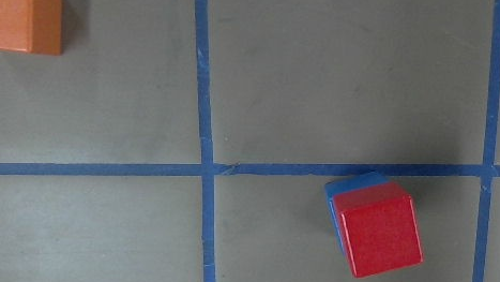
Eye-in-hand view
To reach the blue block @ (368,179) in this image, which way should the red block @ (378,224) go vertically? up
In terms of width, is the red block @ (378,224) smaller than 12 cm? yes
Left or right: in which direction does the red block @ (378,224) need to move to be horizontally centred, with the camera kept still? left
